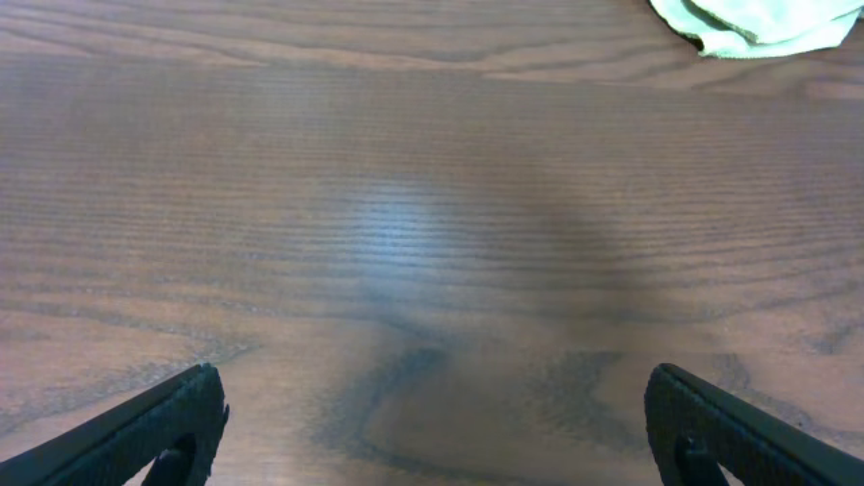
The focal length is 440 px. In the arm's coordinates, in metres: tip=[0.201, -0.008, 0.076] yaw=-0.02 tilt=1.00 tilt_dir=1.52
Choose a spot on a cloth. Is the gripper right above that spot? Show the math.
Cloth: at (745, 29)
Going straight down, the gripper lands at: (415, 453)
Gap right in the picture ≈ 0.229 m
Gap up in the picture ≈ 0.276 m
Picture right, in the arm's axes = (cos(yaw), sin(yaw)) = (cos(-0.02), sin(-0.02)) = (1.000, -0.020)
Picture up, in the arm's axes = (-sin(yaw), cos(yaw)) = (0.020, 1.000)
Move = gap right × picture right + gap up × picture up = 0.229 × (1.000, -0.020) + 0.276 × (0.020, 1.000) = (0.235, 0.271) m
Target = tip + move = (0.201, -0.008) + (0.235, 0.271) = (0.436, 0.263) m
Distance to move = √(0.235² + 0.271²) = 0.359 m
Lined up (within 0.02 m)? 0.359 ≥ 0.02, so no
